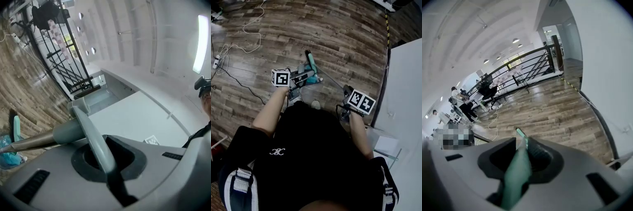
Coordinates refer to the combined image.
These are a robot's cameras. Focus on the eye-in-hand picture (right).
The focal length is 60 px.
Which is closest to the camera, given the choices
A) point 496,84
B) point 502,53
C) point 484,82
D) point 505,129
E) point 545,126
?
point 545,126

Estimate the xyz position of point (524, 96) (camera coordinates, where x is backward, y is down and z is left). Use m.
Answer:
(-1.849, -0.278, 0.091)

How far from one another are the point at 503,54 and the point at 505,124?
680.4cm

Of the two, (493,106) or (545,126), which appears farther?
(493,106)

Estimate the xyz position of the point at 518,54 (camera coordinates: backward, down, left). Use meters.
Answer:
(-5.081, -4.944, 0.827)

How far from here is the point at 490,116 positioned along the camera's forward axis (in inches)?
72.13

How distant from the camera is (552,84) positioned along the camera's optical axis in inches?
68.98

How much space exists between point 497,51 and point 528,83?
240.75 inches

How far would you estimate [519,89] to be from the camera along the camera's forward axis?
2274 mm

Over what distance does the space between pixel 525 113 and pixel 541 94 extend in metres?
0.653

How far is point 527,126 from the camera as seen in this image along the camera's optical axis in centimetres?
111.1

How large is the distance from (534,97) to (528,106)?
0.338 m

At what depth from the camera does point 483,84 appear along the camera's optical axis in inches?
74.18

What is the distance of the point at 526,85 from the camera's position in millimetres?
2194

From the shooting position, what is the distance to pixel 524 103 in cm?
161.8

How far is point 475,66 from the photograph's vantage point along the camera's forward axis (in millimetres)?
4208

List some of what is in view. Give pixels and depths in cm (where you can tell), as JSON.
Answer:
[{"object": "black railing", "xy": [525, 61], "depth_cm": 186.1}, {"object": "teal-green broom handle", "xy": [518, 164]}]

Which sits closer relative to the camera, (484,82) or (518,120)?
(518,120)
